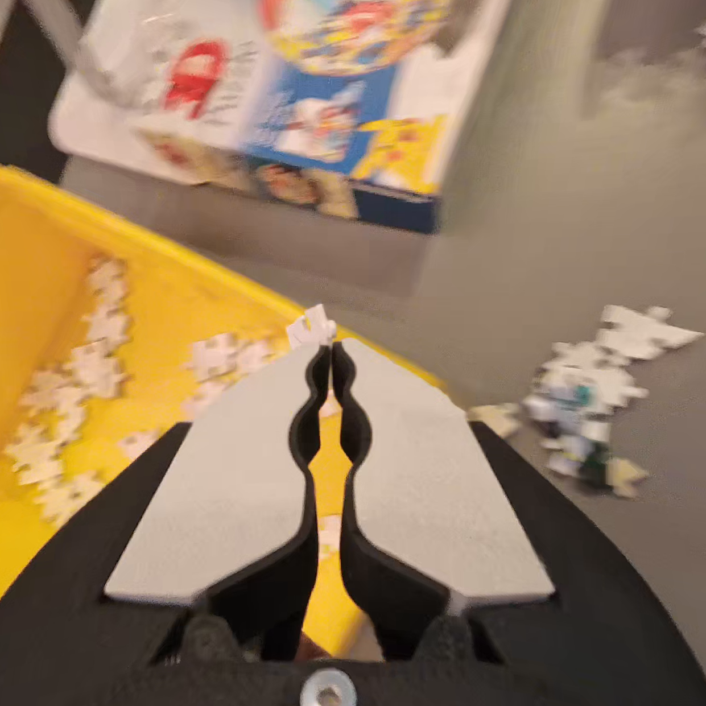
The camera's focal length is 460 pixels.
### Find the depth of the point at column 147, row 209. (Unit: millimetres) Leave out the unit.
334

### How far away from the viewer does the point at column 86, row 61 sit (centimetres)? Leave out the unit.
29.5

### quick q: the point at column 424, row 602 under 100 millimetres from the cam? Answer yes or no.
yes

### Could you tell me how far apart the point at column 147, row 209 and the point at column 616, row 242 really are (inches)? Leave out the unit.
12.0

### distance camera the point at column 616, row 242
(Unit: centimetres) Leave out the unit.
26.1

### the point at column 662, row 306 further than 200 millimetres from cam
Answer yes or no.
yes

